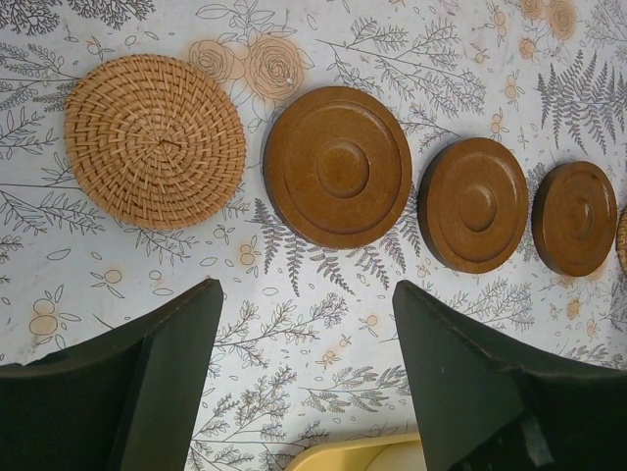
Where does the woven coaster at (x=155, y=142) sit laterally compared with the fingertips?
left: 8.7 cm

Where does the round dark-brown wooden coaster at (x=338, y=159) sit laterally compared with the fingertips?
right: 2.0 cm

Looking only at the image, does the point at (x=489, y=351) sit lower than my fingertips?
yes

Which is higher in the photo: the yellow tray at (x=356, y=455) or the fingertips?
the fingertips

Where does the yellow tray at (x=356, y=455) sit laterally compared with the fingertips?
right: 3.4 cm

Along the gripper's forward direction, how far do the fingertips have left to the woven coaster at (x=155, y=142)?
9.9 cm

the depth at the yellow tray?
28.2 cm

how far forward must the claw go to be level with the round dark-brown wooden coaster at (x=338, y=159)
12.9 cm

